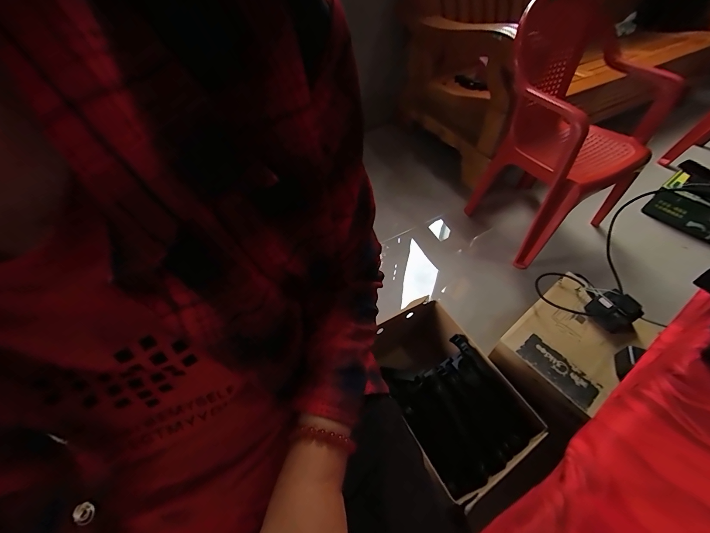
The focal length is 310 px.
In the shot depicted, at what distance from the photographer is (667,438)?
30.0 centimetres

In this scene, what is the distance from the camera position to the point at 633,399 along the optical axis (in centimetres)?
33.4

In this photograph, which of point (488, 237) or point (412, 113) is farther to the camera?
point (412, 113)

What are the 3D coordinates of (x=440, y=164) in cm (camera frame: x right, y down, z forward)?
(39.5, -47.1, 140.8)

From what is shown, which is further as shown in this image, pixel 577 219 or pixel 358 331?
pixel 577 219

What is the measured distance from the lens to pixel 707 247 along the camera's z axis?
4.384 ft

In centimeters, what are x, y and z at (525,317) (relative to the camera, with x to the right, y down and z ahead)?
(42.3, 12.6, 76.1)

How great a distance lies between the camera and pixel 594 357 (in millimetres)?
687

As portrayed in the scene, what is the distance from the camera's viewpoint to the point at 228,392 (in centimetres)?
22.2

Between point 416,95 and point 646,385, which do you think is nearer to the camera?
point 646,385

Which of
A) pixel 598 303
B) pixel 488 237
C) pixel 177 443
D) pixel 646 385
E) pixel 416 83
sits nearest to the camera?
pixel 177 443

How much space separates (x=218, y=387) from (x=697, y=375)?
50.0 cm

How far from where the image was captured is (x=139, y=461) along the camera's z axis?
0.211m

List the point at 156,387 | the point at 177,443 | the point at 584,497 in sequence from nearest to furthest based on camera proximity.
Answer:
1. the point at 156,387
2. the point at 177,443
3. the point at 584,497

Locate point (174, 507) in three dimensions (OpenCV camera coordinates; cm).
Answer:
(-13.6, 18.1, 23.0)

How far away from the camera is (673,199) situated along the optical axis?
53.24 inches

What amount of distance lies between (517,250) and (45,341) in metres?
1.286

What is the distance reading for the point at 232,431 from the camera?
0.251 m

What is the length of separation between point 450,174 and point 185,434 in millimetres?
1377

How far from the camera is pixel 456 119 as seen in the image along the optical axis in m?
1.309

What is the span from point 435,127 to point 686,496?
1.424m

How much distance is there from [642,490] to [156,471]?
0.406 m

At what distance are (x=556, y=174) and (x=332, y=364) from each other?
957 millimetres
